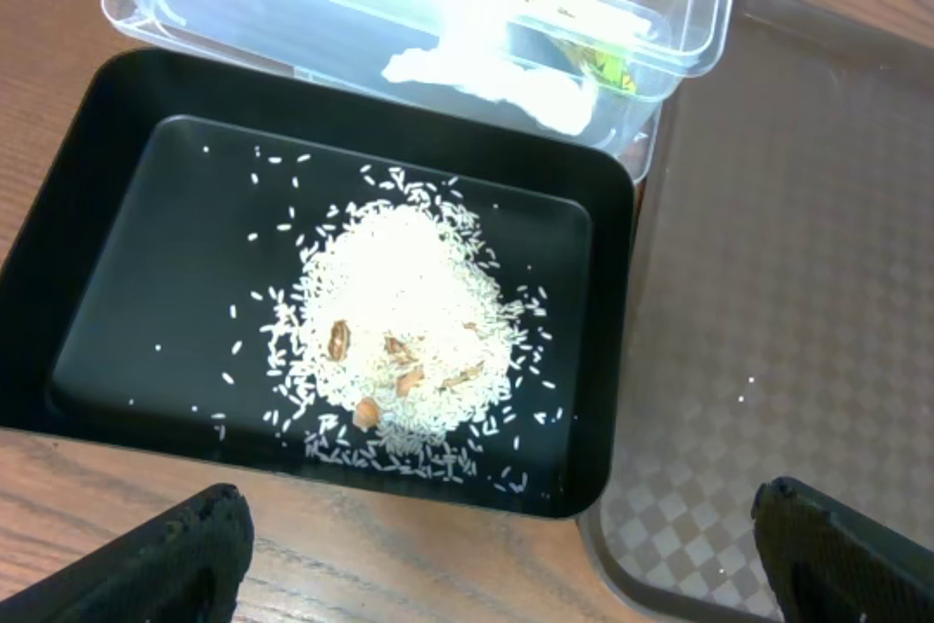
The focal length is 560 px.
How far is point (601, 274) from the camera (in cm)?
31.3
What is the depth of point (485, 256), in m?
0.31
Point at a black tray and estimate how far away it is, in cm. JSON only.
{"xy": [147, 225], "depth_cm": 28.8}
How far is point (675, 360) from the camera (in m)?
0.31
